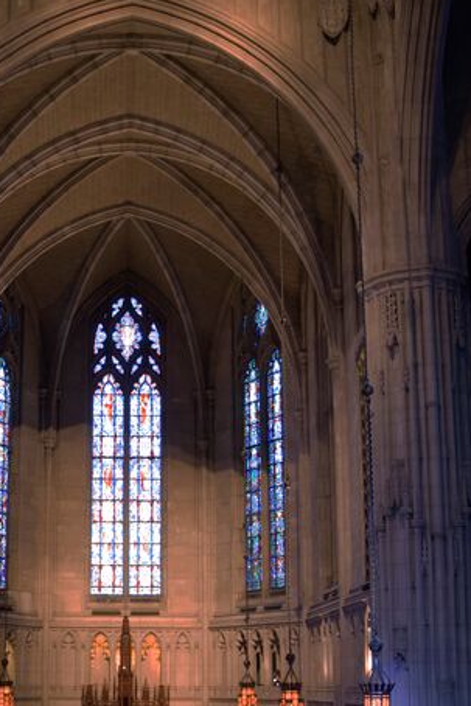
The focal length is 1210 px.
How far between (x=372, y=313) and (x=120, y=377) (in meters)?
18.6

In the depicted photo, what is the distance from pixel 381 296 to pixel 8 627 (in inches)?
704

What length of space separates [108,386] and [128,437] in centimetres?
167

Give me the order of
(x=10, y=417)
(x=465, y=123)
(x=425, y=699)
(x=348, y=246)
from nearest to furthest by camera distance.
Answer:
(x=425, y=699) → (x=465, y=123) → (x=348, y=246) → (x=10, y=417)

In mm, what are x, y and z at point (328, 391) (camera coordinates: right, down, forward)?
(2128, 894, 28139)

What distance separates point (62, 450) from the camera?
115 ft

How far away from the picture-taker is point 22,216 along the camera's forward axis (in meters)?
29.9

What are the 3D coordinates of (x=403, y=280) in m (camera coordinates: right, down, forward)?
(2.45, -1.04, 18.21)

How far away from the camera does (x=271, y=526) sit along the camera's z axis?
108 feet

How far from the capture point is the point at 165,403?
3604cm

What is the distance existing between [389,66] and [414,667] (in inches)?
356

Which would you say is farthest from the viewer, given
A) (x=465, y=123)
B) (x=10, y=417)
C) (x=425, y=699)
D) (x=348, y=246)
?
(x=10, y=417)

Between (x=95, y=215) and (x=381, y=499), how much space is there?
53.2 ft

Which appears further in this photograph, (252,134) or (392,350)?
(252,134)

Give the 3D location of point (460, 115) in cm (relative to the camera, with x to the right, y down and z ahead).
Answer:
(358, -376, 2012)

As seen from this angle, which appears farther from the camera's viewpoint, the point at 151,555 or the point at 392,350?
the point at 151,555

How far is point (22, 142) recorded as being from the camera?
87.4 ft

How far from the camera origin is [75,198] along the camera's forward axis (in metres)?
31.2

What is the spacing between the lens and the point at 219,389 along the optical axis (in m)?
35.7

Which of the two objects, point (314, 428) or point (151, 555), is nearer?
point (314, 428)

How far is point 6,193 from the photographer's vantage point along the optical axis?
86.8 ft

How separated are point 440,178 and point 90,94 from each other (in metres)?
10.5

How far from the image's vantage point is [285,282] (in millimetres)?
30673
